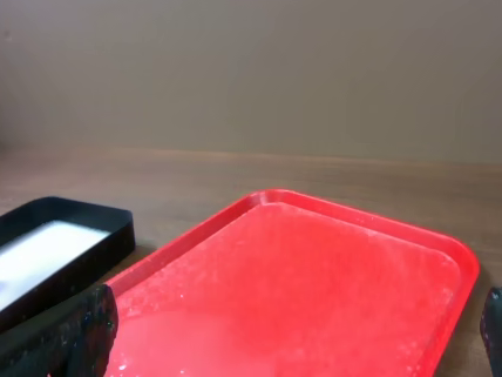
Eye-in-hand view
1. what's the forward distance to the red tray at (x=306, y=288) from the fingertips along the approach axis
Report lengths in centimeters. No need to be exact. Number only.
21
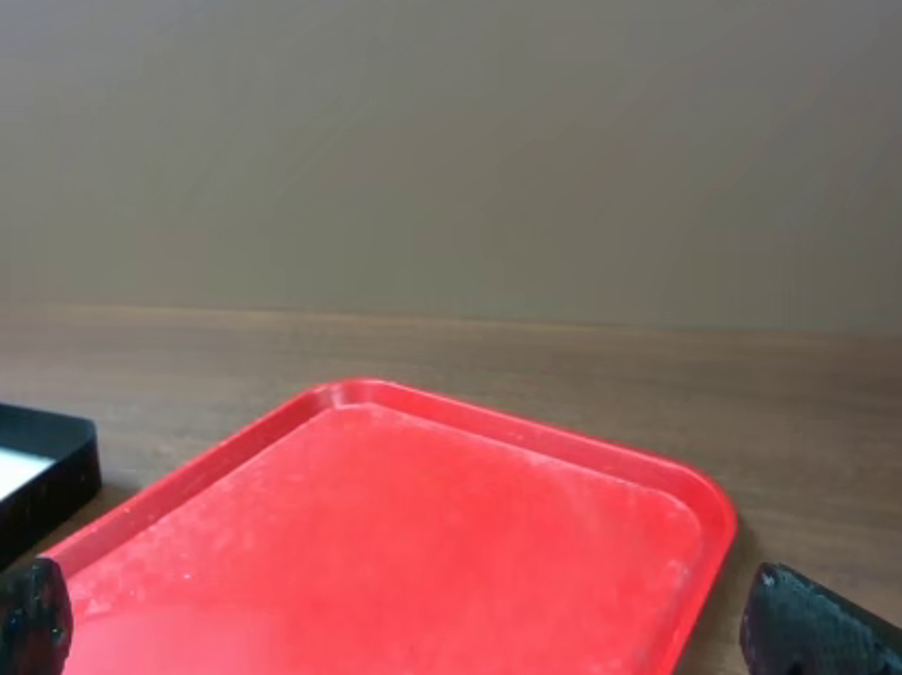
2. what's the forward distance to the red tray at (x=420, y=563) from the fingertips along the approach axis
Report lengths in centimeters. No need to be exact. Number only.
21
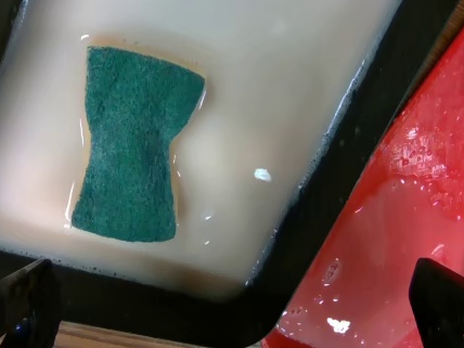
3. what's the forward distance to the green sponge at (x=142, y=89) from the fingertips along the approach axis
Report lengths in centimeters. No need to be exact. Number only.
10
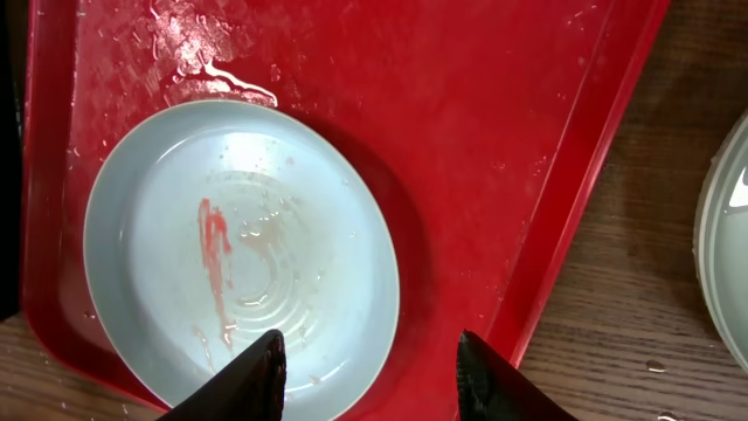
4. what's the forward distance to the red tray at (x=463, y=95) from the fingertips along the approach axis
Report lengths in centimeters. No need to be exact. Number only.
11
